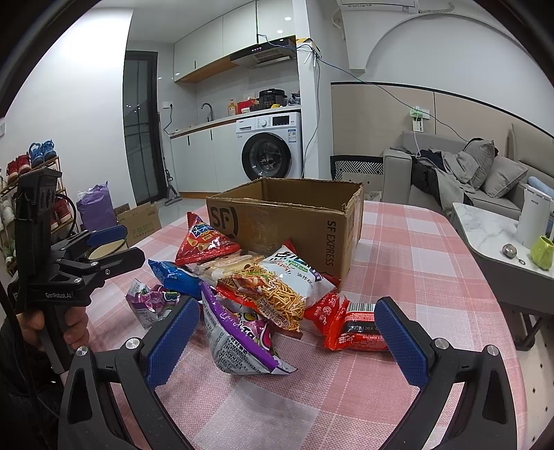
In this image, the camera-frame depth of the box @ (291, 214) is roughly 0.24 meters.
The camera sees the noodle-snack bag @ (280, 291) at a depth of 0.18 meters.
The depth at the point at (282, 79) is 2.08 meters.
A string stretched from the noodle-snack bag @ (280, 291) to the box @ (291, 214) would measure 0.10 meters.
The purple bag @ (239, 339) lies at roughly 0.13 meters from the camera.
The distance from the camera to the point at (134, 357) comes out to 0.05 meters.
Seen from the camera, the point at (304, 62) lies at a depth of 1.52 meters.
